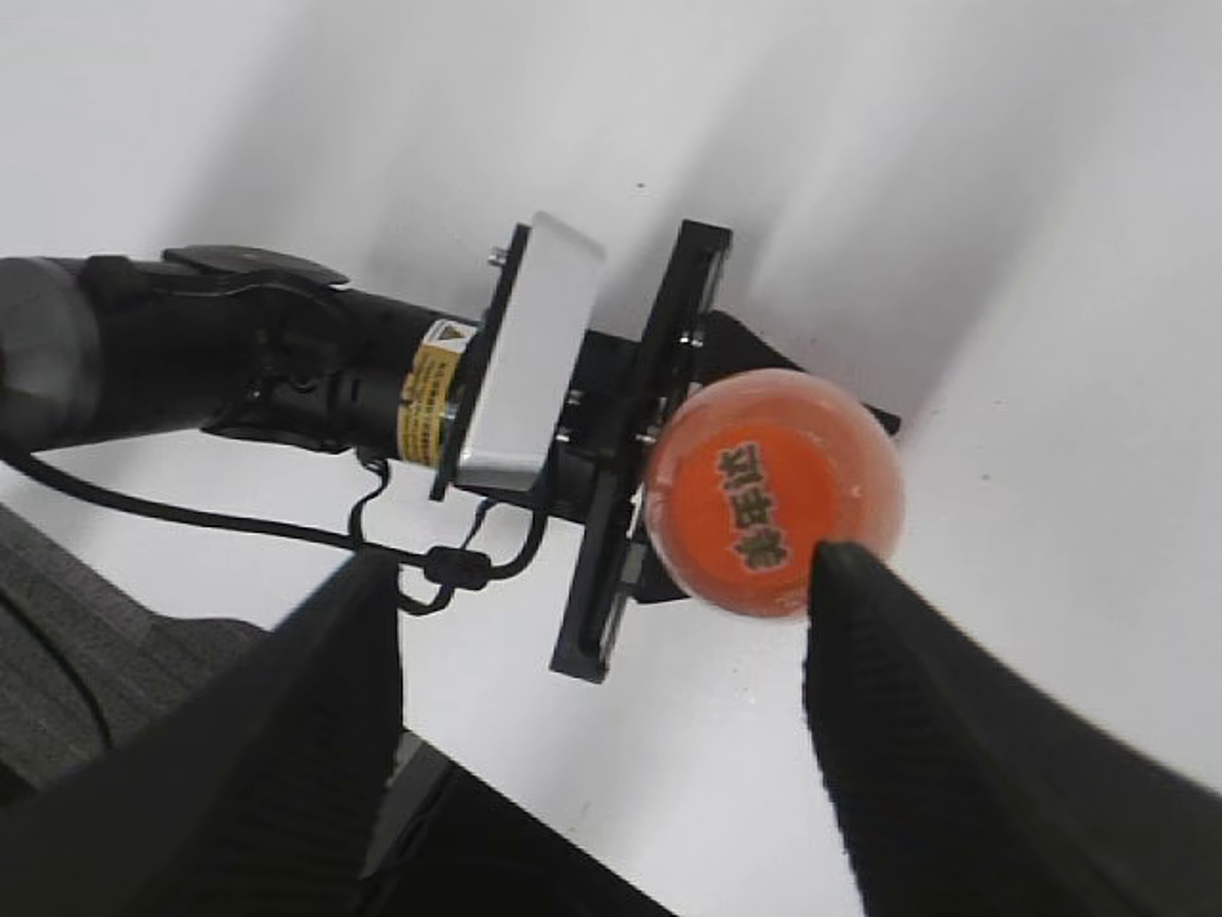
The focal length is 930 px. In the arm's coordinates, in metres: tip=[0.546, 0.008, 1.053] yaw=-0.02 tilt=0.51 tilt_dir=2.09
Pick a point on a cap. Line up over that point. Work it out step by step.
Cap: at (770, 491)
Where the gripper would land: (678, 563)
Offset right in the picture ≈ 0.018 m
Offset up in the picture ≈ 0.013 m
Picture right, in the arm's axes = (cos(yaw), sin(yaw)) = (cos(-0.02), sin(-0.02)) = (1.000, -0.020)
Picture up, in the arm's axes = (-sin(yaw), cos(yaw)) = (0.020, 1.000)
Move = offset right * picture right + offset up * picture up = 0.018 * (1.000, -0.020) + 0.013 * (0.020, 1.000) = (0.018, 0.013) m
New position = tip + move = (0.546, 0.008) + (0.018, 0.013) = (0.564, 0.021) m
Distance to move = sqrt(0.018^2 + 0.013^2) = 0.022 m
Lined up before moving (within 0.02 m)? 0.022 >= 0.02, so no
